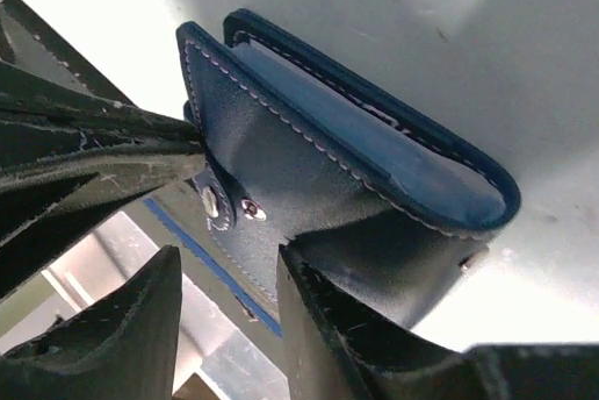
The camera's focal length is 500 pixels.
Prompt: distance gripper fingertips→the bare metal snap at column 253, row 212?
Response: ~1.5 cm

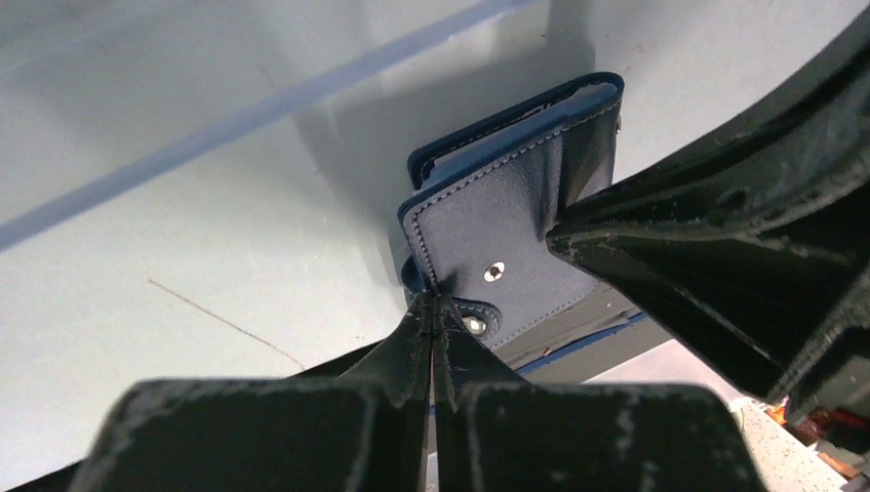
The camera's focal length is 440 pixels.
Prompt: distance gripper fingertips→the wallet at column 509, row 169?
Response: ~5.1 cm

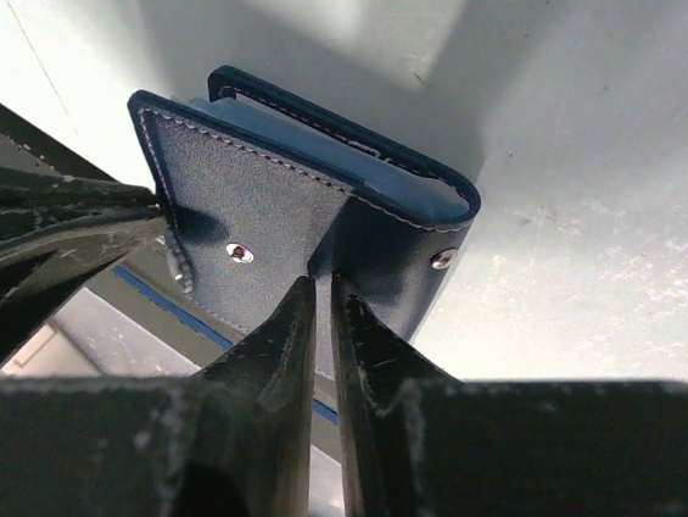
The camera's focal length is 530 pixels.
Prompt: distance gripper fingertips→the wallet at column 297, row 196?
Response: ~3.9 cm

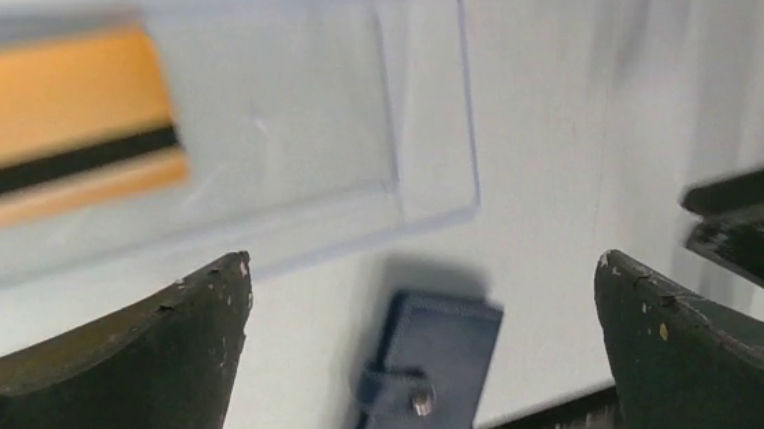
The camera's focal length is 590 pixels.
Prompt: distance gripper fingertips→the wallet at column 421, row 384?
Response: ~17.5 cm

